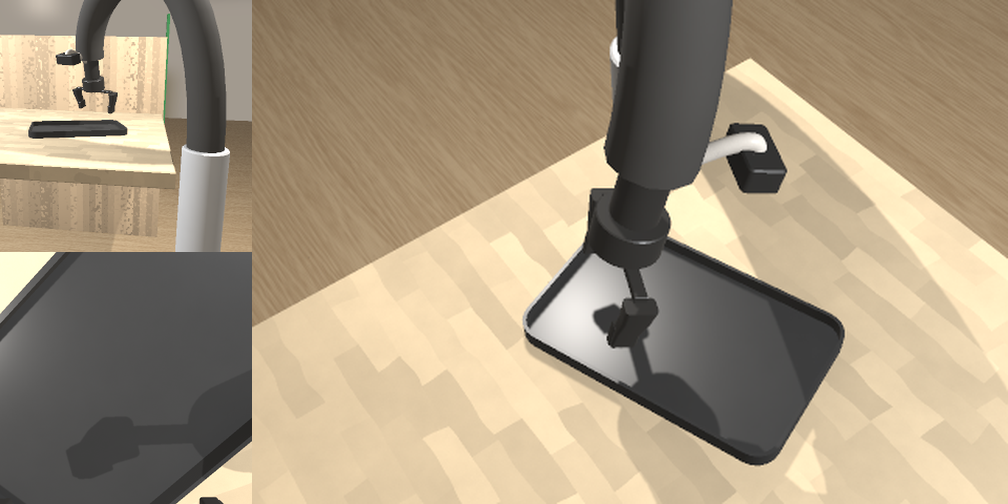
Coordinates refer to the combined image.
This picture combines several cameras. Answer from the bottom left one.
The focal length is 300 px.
(1) So how far away from us is the tray located at (143, 364) in this picture in cm? Digits only.
Solution: 18
(2) Please determine how far apart the spot at pixel (136, 471) and the spot at pixel (123, 349) are. (Unit: cm) Digits only.
Solution: 8
(3) What depth does the camera see the spot at pixel (212, 384) at in cm? Digits only.
Solution: 19
(4) Estimate depth: the spot at pixel (47, 440). (Unit: cm) Digits only.
Solution: 19
(5) Can you tell how far the spot at pixel (175, 427) is from the camera in cm? Digits only.
Solution: 19
(6) what depth is the spot at pixel (177, 319) at
(Unit: cm) Digits only.
Solution: 17
(7) What is the distance between the camera and the spot at pixel (136, 471) in cm? Digits only.
Solution: 20
(8) Estimate depth: the spot at pixel (244, 347). (Unit: cm) Digits only.
Solution: 18
